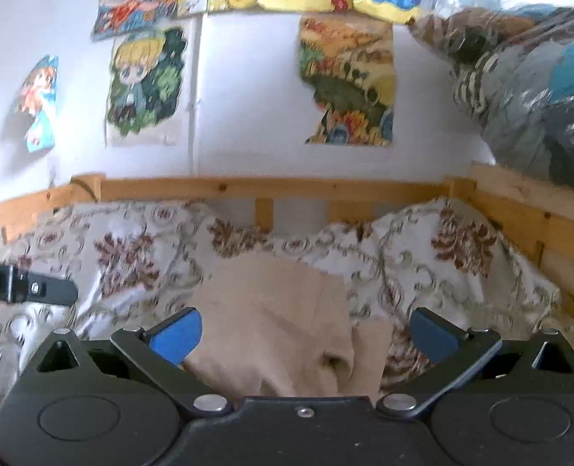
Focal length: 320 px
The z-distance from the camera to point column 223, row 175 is 89 centimeters.
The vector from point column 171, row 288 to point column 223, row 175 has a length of 39 centimeters.
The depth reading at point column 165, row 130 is 86 centimeters.
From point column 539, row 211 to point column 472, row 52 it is 37 centimeters.
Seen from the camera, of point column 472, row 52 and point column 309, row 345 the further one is point column 472, row 52.
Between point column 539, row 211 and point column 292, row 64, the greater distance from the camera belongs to point column 292, row 64.
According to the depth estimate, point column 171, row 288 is 61 centimeters from the camera.
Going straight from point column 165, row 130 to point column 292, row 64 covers 41 centimeters.
